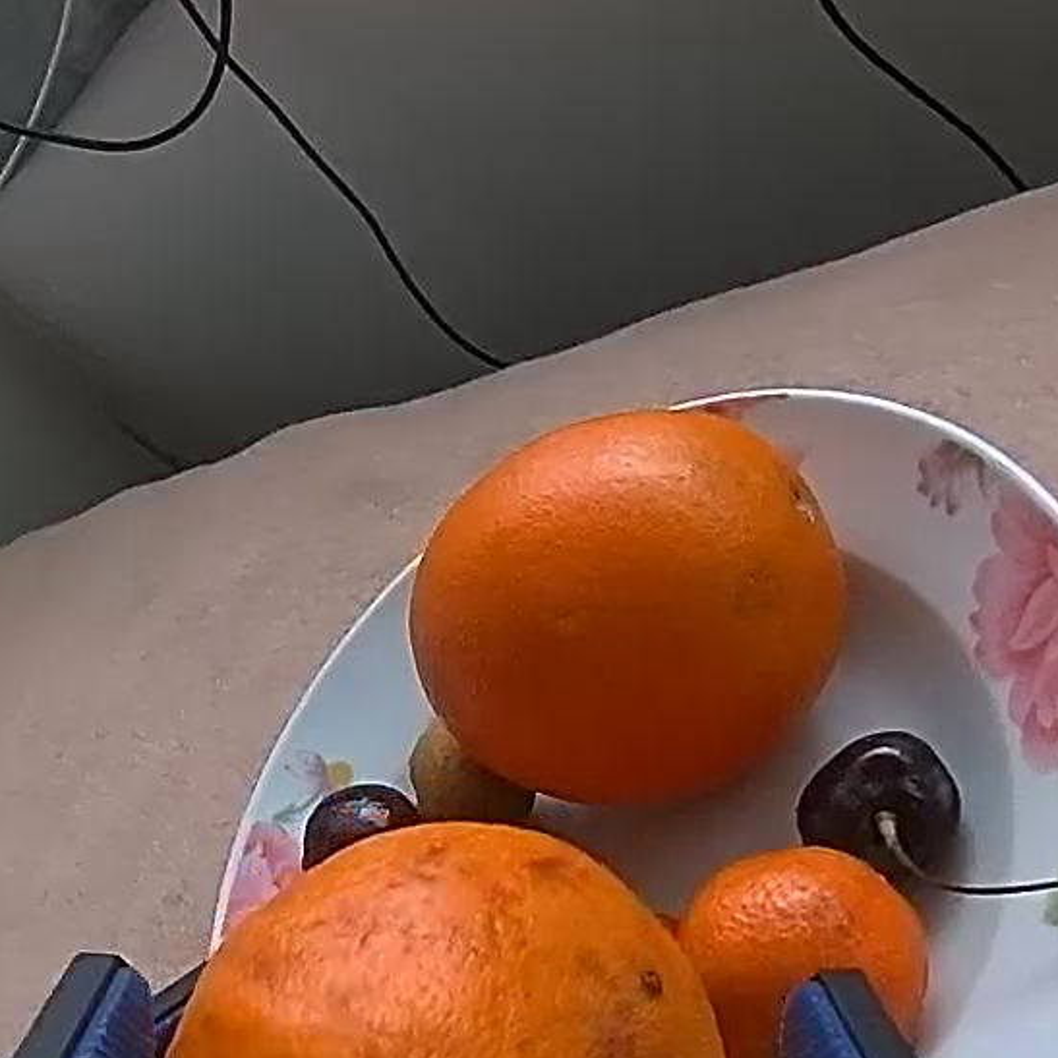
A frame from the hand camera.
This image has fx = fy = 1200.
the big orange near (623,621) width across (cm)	7.2
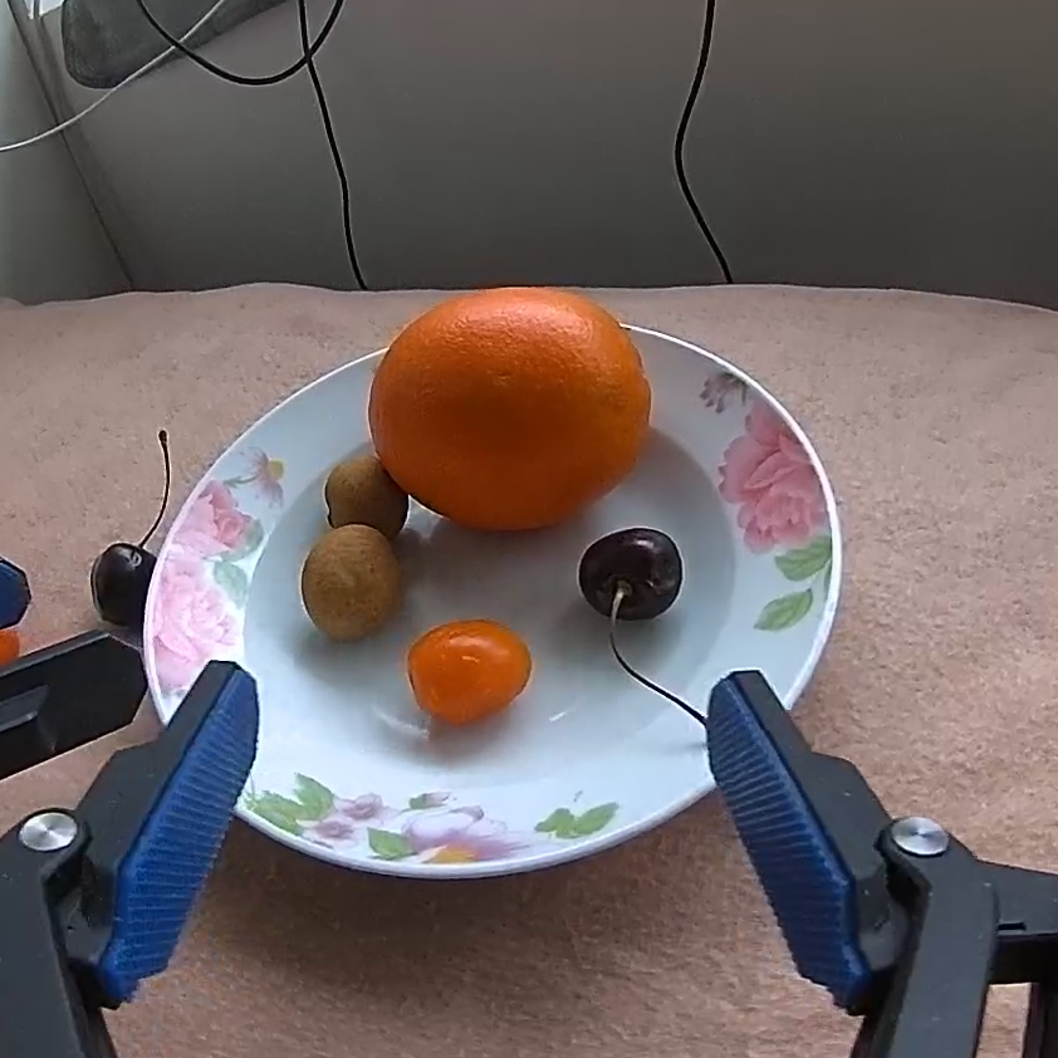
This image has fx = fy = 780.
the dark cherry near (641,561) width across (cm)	2.5
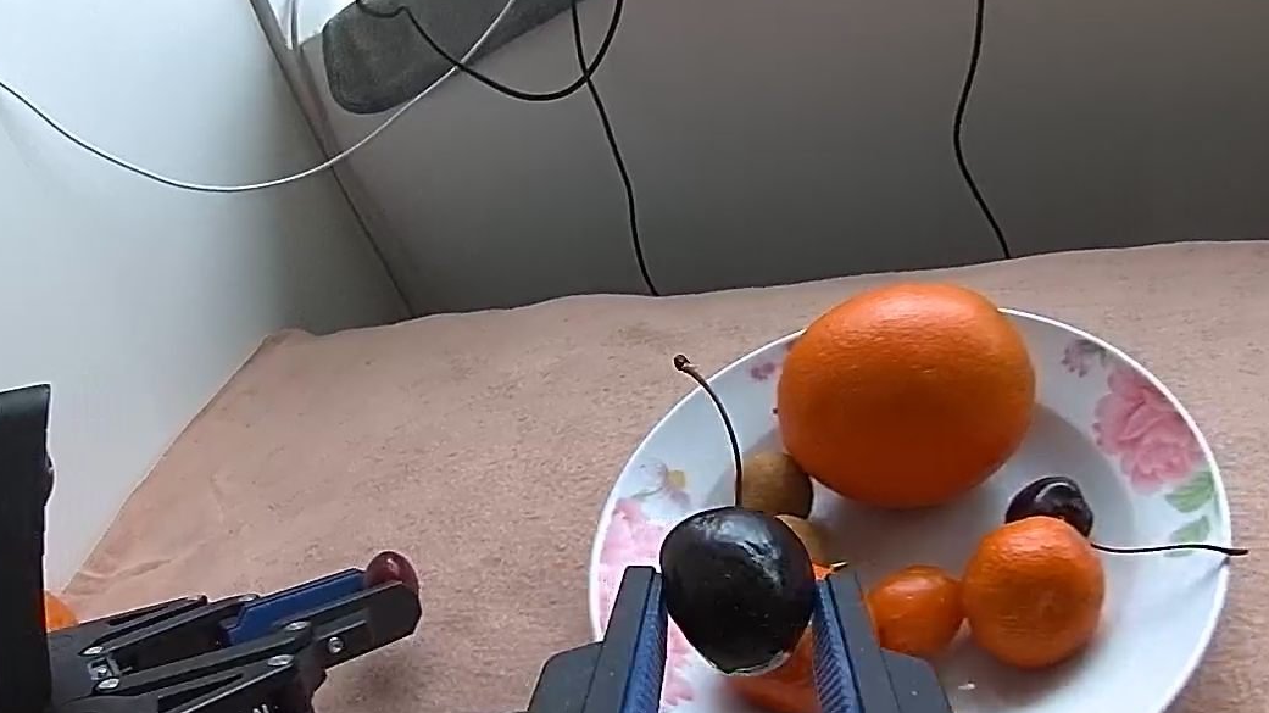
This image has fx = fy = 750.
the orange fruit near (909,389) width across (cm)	7.3
